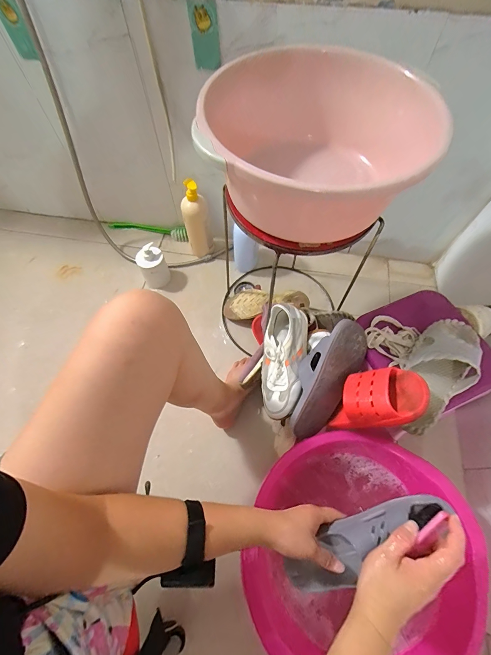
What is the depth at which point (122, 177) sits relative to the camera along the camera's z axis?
3.718 feet

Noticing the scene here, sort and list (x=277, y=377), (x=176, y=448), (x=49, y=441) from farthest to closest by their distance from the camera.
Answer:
1. (x=176, y=448)
2. (x=277, y=377)
3. (x=49, y=441)

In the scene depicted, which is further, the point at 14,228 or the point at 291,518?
the point at 14,228

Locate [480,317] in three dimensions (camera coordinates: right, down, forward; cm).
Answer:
(49.3, -2.1, 62.2)

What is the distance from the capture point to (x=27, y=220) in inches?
42.48

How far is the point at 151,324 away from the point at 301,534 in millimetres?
350

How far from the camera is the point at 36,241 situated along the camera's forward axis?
105.9 centimetres

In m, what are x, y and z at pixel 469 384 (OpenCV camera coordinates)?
(0.388, 0.099, 0.515)

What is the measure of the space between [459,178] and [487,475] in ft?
2.345

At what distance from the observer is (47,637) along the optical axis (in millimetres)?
289

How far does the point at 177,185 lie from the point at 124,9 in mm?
500

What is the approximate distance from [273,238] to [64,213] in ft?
3.624

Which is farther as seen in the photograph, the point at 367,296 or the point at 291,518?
the point at 367,296

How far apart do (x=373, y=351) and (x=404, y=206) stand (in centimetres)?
48.9

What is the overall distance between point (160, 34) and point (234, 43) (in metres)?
0.153

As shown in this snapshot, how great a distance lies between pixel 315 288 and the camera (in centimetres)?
95.5

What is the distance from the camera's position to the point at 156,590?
2.043 ft

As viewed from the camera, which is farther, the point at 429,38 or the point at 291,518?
the point at 429,38

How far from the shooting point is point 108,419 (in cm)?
36.3

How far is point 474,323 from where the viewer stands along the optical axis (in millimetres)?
625

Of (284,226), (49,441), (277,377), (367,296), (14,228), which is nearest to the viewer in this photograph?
(49,441)

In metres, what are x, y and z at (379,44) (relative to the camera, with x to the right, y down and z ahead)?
(0.256, -0.542, 0.567)

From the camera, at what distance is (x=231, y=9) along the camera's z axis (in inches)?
21.81
